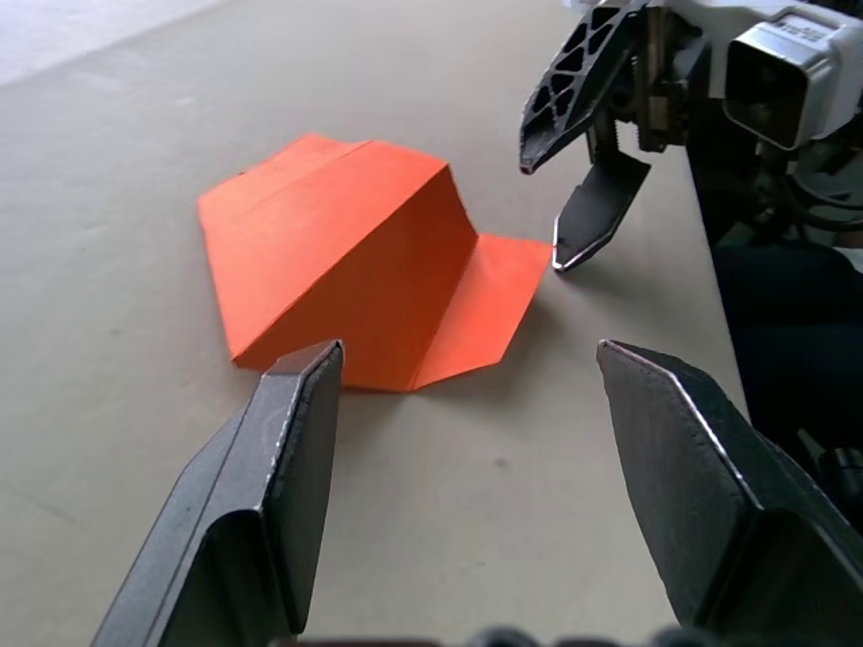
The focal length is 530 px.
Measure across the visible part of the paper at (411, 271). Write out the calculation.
Real size: about 12.4 cm
Edges: (206, 234), (532, 294)
Size in the image = sqrt((532 - 206)^2 + (294 - 234)^2) = 331 px
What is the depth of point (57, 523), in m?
0.126
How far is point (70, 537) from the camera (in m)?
0.125
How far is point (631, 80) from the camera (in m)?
0.216
